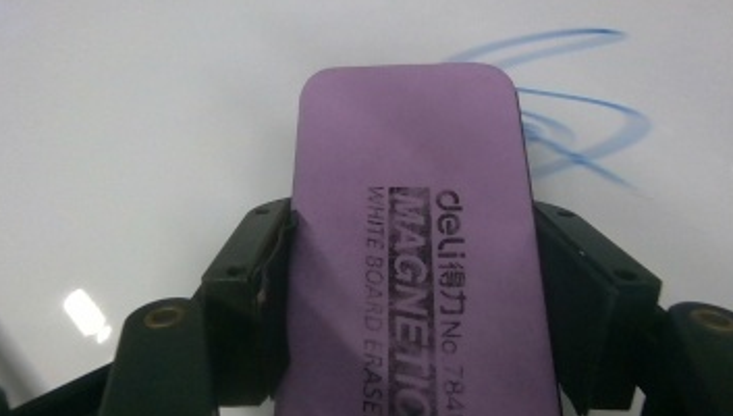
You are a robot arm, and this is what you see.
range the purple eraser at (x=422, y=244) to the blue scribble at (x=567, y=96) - 8.4 cm
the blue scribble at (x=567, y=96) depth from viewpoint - 13.6 cm
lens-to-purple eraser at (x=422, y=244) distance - 8.1 cm
